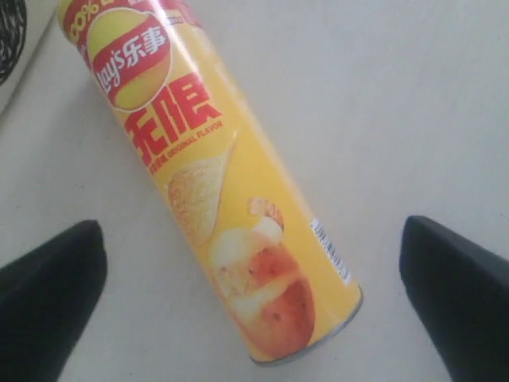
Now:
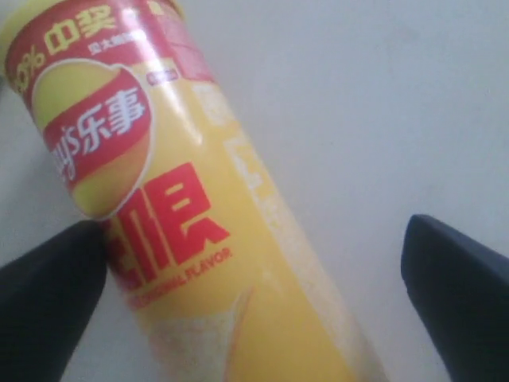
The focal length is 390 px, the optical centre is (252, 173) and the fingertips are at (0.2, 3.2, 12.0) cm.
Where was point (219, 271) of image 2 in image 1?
[216, 133]
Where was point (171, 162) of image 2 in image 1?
[184, 71]
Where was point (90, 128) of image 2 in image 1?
[132, 50]
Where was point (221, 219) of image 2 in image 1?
[216, 105]
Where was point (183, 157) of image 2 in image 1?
[191, 69]
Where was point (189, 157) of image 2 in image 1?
[194, 69]
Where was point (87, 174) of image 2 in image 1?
[129, 80]
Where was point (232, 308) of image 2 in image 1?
[225, 152]
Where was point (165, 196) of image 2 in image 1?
[182, 90]
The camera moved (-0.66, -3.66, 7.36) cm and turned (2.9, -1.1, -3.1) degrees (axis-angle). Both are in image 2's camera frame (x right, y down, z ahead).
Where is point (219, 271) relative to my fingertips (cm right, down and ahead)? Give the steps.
Match in image 1: (216, 133)
Lens distortion: small
With the camera's turn undone = (216, 133) rotated by (-2.9, 1.1, 3.1) degrees = (225, 151)
Disparity in y = 151 - 271 = -120 px
Pixels from centre = 151 - 173 = -22 px
Depth = (focal length · move down - pixels from centre · move ahead) / disparity = (390 · (-3.66) - (-22) · 7.36) / (-120) = (-1427.4 - (-161.92)) / (-120) = -1265.48 / (-120) = 10.5 cm
Right of the camera = (x - centre x) · depth / focal length = (219 - 252) · 10.5 / 390 = -0.9 cm
Down from the camera = (y - centre y) · depth / focal length = (271 - 173) · 10.5 / 390 = 2.6 cm
Offset = (right, down, depth) - fingertips = (-0.9, 2.6, 10.5) - (0.2, 3.2, 12.0) = (-1.1, -0.6, -1.5) cm
Would the fingertips close on that exact spot? yes
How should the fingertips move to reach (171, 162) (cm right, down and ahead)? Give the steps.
Match in image 1: (184, 71)
Lens distortion: small
With the camera's turn undone = (184, 71) rotated by (-2.9, 1.1, 3.1) degrees = (197, 89)
Disparity in y = 89 - 162 = -73 px
Pixels from centre = 89 - 173 = -84 px
Depth = (focal length · move down - pixels from centre · move ahead) / disparity = (390 · (-3.66) - (-84) · 7.36) / (-73) = (-1427.4 - (-618.24)) / (-73) = -809.16 / (-73) = 11.1 cm
Right of the camera = (x - centre x) · depth / focal length = (171 - 252) · 11.1 / 390 = -2.3 cm
Down from the camera = (y - centre y) · depth / focal length = (162 - 173) · 11.1 / 390 = -0.3 cm
Offset = (right, down, depth) - fingertips = (-2.3, -0.3, 11.1) - (0.2, 3.2, 12.0) = (-2.5, -3.5, -0.9) cm
Would the fingertips close on that exact spot? no
